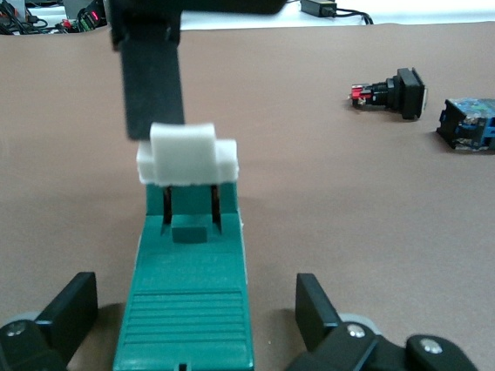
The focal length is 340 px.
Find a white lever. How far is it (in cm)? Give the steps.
Location: (186, 154)
Opposite edges: (137, 155), (237, 155)
Size in the image = 237 − 137 = 100 px
Real size ≈ 4.2 cm
Distance from the camera = focal length × real size ÷ size in the image = 340 × 4.2 ÷ 100 = 14.3 cm
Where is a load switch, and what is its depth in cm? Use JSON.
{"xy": [407, 93], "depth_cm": 29.4}
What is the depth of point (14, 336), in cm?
10.1
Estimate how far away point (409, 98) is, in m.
0.29
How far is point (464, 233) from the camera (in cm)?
18.4
